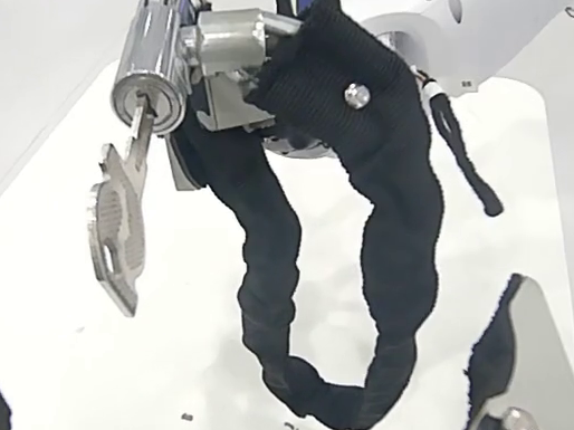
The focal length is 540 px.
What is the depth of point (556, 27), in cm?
188.2
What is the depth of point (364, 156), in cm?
15.5
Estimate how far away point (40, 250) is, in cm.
55.6
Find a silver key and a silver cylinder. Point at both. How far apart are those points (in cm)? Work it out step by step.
Silver key: at (116, 202), depth ≈ 10.7 cm
Silver cylinder: at (152, 75), depth ≈ 12.5 cm
Difference in the image plane ≈ 3.2 cm
Depth difference = 12.5 − 10.7 = 1.8 cm
Distance = √(difference in the image plane² + depth difference²) = √(3.2² + 1.8²) = 3.7 cm
